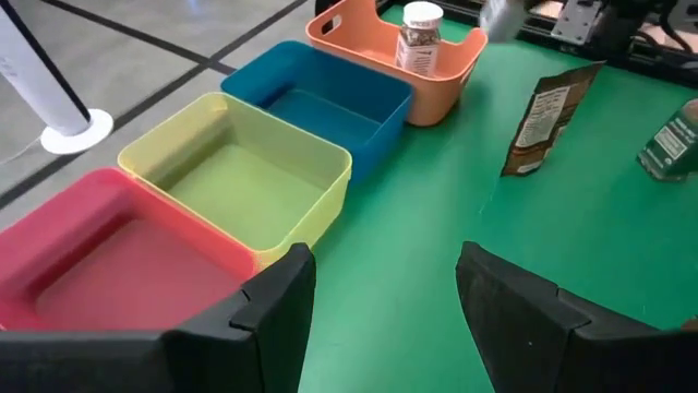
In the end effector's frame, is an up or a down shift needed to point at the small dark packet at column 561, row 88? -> Up
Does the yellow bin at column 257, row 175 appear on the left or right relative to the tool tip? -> Left
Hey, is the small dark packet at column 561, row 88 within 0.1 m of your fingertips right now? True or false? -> False
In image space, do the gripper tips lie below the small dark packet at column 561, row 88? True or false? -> True
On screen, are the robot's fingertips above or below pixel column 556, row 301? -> Above
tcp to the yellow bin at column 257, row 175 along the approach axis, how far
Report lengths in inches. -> Approx. 10.8 in
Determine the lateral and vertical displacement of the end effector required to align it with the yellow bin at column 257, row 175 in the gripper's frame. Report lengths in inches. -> Left by 4.5 in / down by 2.0 in
